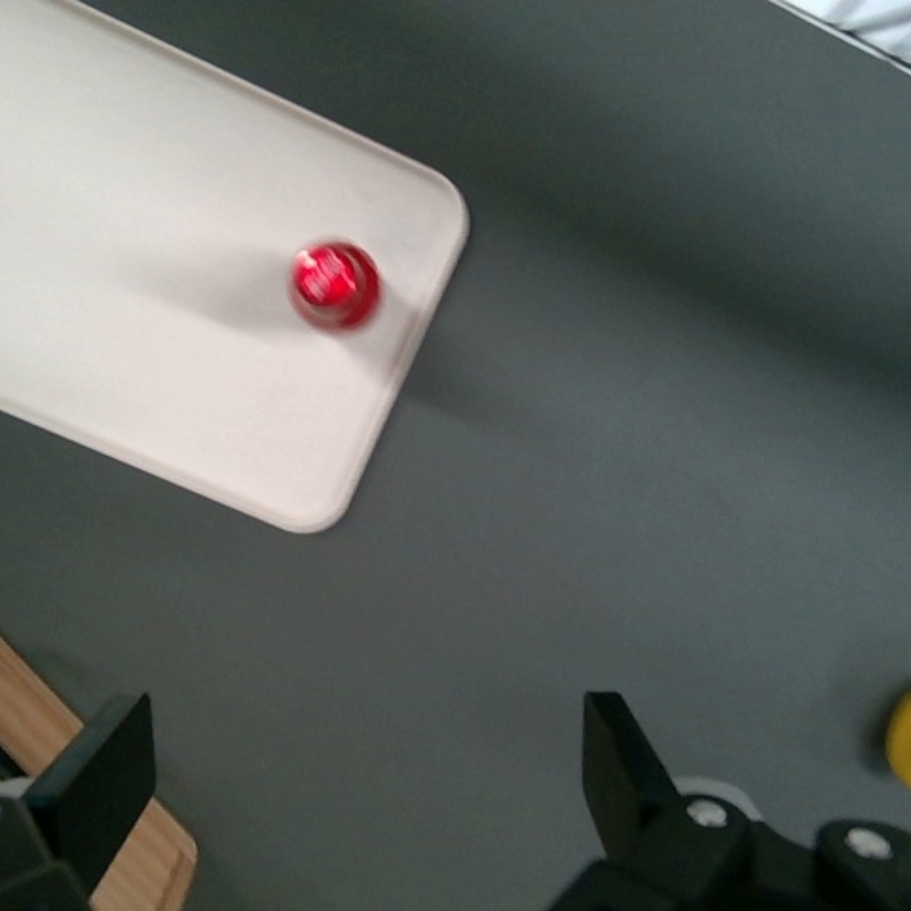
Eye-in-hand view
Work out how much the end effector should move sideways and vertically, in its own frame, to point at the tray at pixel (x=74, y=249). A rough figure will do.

left: 9 inches; up: 6 inches

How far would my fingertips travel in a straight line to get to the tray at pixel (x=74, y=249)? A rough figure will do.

18 inches

